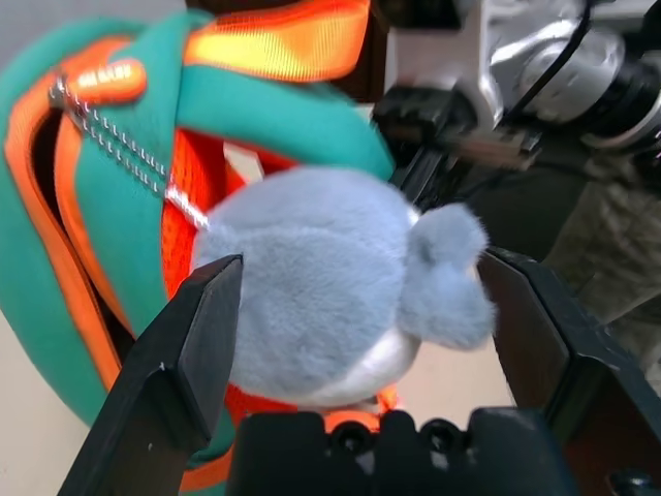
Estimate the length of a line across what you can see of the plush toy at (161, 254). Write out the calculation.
Physical size ~ 15.8 cm
Opposite edges: (14, 330), (382, 143)
Size in pixels = sqrt((382 - 14)**2 + (330 - 143)**2) = 413 px
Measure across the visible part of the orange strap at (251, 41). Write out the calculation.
Physical size ~ 6.5 cm
Opposite edges: (188, 41), (363, 41)
Size in pixels = 363 - 188 = 175 px
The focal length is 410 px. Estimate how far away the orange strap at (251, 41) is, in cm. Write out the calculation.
Depth = focal length * physical size / size in pixels = 410 * 6.5 / 175 = 15.2 cm
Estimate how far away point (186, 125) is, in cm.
13.5
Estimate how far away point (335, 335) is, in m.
0.109
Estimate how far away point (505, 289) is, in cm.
10.0
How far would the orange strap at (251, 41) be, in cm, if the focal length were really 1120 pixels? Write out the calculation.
Depth = focal length * physical size / size in pixels = 1120 * 6.5 / 175 = 41.6 cm
